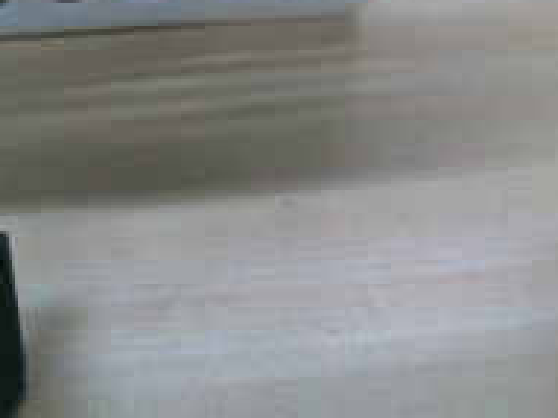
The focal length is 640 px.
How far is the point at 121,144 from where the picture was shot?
11.3 cm

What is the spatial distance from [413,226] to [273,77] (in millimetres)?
39

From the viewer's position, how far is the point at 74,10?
11.4 centimetres

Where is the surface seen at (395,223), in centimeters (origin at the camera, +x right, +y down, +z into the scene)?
(2.0, 0.2, 10.8)

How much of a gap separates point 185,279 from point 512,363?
5.3cm

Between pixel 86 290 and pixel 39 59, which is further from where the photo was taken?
pixel 39 59

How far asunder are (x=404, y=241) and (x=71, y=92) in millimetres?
67

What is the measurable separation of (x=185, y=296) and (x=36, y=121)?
44 mm

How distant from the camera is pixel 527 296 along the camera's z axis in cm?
10.3

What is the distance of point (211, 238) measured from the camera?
0.347ft

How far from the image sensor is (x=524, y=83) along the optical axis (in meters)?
0.122

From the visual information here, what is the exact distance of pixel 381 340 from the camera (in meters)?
0.099

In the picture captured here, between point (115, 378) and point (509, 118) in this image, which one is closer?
point (115, 378)

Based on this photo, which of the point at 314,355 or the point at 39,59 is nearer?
the point at 314,355

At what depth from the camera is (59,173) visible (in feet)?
0.362

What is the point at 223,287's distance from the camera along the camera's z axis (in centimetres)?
10.2

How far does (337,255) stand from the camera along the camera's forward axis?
0.105m

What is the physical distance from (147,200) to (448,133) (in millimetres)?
55

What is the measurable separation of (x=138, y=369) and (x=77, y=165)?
0.038 m

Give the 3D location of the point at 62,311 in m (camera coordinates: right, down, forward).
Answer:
(-0.034, 0.016, 0.099)

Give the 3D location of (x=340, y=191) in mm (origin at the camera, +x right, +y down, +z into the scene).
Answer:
(11, -3, 110)
